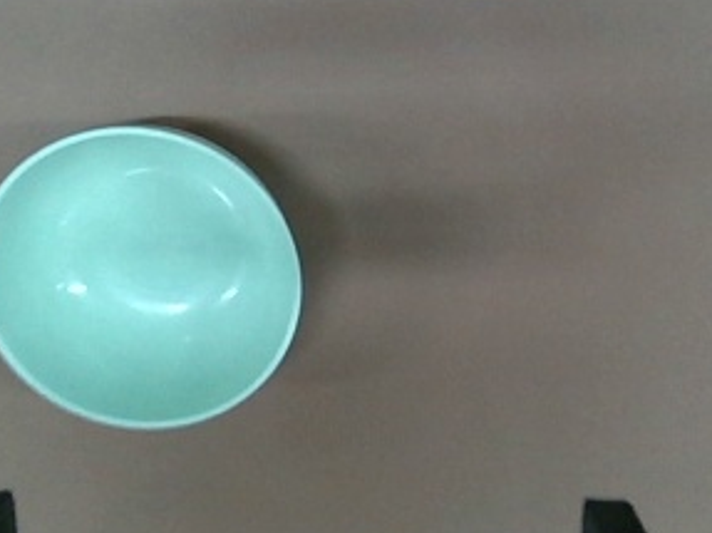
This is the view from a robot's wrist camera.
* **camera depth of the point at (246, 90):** 416 millimetres
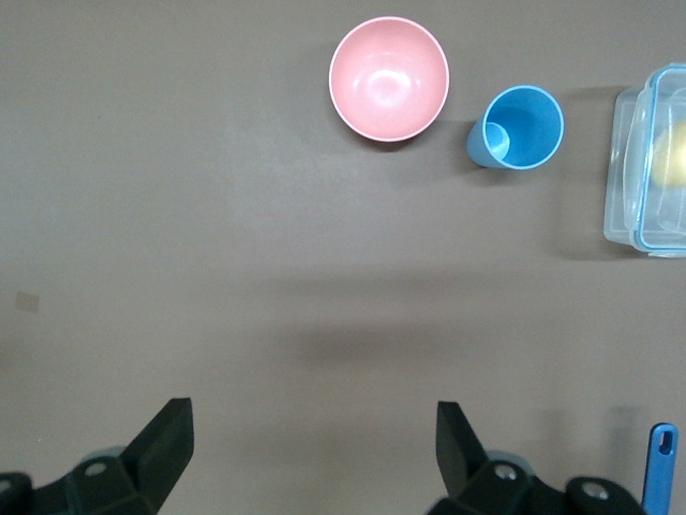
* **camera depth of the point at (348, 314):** 544 millimetres
